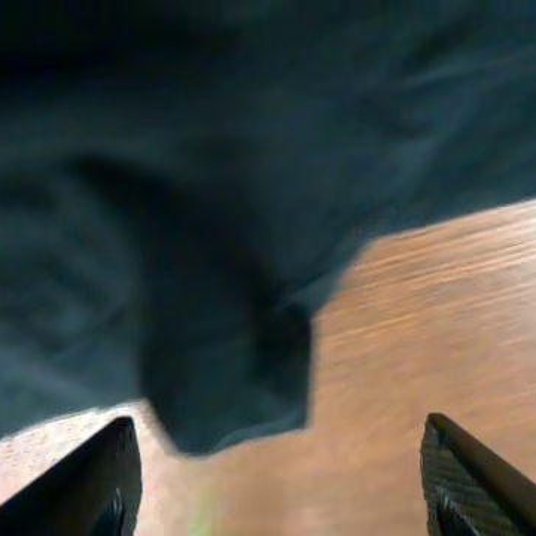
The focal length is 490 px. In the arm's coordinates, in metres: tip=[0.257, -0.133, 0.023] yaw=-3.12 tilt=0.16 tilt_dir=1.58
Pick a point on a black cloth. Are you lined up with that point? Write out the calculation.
Black cloth: at (231, 390)
Where the gripper would land: (282, 326)
Offset right in the image ≈ -0.013 m
Offset up in the image ≈ -0.021 m
Image right, in the arm's axes = (cos(yaw), sin(yaw)) = (cos(-3.12), sin(-3.12)) = (-1.000, -0.022)
Image up, in the arm's axes = (-sin(yaw), cos(yaw)) = (0.022, -1.000)
Move = offset right · image right + offset up · image up = -0.013 · (-1.000, -0.022) + (-0.021) · (0.022, -1.000) = (0.013, 0.021) m
Goal = tip + move = (0.257, -0.133) + (0.013, 0.021) = (0.270, -0.112) m
Distance to move = √(0.013² + 0.021²) = 0.025 m
Lined up (within 0.02 m)? 0.025 ≥ 0.02, so no
